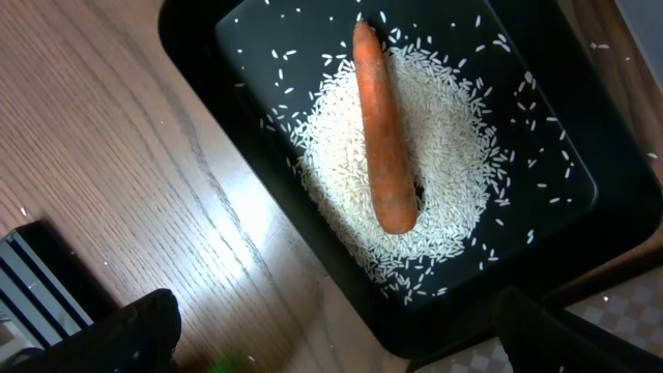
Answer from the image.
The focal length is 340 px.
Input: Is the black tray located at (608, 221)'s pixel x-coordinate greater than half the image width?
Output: yes
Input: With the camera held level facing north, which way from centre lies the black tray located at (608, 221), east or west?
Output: east
